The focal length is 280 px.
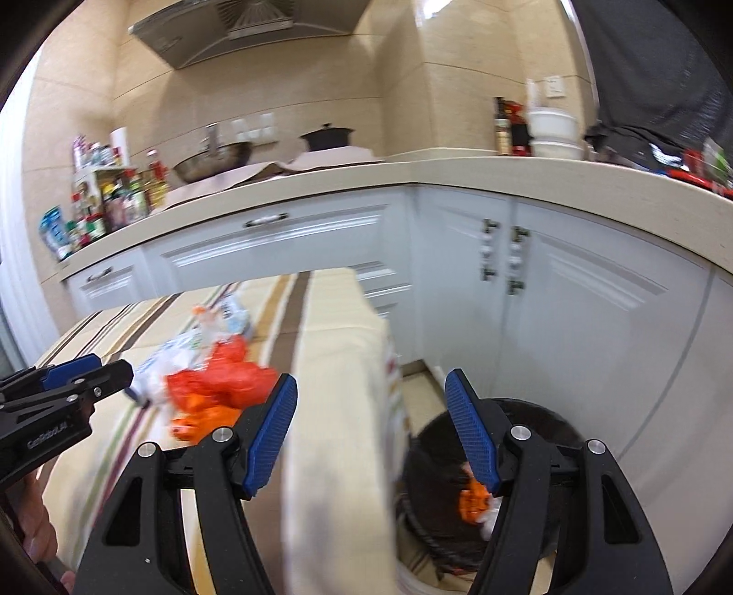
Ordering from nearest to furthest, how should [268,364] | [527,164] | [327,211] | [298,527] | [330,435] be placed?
[298,527]
[330,435]
[268,364]
[527,164]
[327,211]

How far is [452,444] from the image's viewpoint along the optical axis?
39.9cm

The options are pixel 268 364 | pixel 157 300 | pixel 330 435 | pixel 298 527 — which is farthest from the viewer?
pixel 157 300

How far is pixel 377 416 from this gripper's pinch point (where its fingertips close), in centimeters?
8.0

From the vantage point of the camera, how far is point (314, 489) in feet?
0.456

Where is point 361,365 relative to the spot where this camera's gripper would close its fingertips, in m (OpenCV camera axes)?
(-0.009, 0.013, 0.113)

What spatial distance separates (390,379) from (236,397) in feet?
0.538

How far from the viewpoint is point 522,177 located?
1.067ft

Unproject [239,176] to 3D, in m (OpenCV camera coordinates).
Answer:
(-0.365, -0.367, 0.659)

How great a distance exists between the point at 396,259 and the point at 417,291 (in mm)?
137

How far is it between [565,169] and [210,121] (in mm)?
1315

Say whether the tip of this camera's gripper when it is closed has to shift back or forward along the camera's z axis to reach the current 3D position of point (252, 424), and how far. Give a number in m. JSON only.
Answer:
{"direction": "back", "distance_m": 0.049}

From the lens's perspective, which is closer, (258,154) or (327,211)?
(327,211)

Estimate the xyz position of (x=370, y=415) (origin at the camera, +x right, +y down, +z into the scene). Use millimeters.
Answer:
(0, 77, 192)

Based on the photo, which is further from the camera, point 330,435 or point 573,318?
point 573,318

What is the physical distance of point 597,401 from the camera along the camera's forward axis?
0.942ft

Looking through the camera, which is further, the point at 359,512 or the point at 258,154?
the point at 258,154

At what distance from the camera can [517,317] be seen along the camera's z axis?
458mm

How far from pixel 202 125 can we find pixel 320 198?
834mm

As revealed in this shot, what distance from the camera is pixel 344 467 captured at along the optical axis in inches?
6.03

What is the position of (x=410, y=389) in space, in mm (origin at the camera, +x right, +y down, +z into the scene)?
(150, 304, 1012)

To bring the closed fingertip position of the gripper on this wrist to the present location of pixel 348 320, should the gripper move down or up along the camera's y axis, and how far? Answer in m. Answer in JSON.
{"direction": "up", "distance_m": 0.023}

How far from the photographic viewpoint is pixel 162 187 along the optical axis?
771 mm

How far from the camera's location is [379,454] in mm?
163

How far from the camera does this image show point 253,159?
3.370 feet

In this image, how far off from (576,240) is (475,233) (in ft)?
0.815

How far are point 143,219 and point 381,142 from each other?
104.8 centimetres
